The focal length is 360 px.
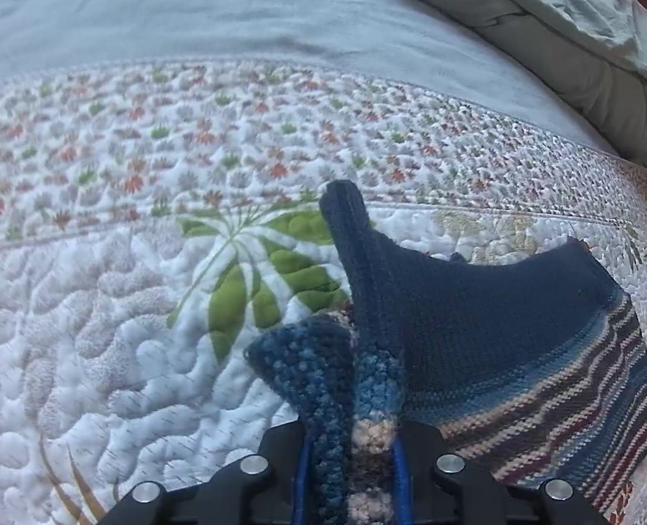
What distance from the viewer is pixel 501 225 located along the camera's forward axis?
0.319 meters

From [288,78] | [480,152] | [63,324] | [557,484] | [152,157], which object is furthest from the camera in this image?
[480,152]

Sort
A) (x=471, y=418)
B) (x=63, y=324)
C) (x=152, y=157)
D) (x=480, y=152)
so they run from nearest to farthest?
(x=63, y=324), (x=471, y=418), (x=152, y=157), (x=480, y=152)

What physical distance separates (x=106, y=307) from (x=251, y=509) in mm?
147

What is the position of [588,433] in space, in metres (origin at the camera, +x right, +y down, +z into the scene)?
(0.221, 0.138, 0.214)

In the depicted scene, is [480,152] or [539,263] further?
[480,152]

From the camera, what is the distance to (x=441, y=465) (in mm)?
70

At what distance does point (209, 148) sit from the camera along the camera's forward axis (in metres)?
0.234

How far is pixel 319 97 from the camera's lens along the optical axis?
0.974ft

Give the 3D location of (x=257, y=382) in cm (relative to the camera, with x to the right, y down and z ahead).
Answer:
(-3.6, 6.4, 18.4)

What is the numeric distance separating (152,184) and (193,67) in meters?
0.129

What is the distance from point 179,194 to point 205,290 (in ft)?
0.217

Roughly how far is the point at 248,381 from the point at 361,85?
0.287 meters

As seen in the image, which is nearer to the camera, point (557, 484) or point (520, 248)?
point (557, 484)

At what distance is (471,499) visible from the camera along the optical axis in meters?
0.057

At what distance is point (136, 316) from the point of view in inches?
6.78

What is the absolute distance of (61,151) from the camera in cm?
18.8

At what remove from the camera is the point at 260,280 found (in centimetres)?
20.8

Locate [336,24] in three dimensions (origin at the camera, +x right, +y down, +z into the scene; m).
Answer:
(0.010, -0.285, 0.360)

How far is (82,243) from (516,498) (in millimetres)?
226

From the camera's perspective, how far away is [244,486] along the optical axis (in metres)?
0.066

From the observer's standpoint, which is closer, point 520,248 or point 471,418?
point 471,418

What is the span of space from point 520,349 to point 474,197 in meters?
0.155
